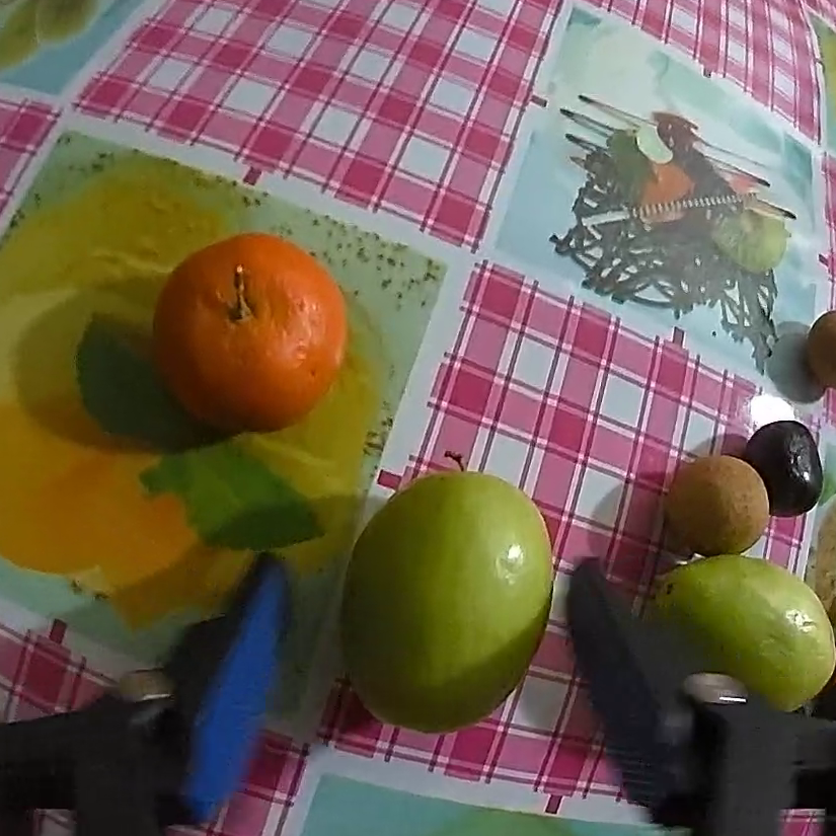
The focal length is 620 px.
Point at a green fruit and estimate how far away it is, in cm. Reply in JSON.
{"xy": [448, 587], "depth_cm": 9.8}
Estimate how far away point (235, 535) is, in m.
0.12
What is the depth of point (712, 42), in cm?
20.0
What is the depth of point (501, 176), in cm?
16.1
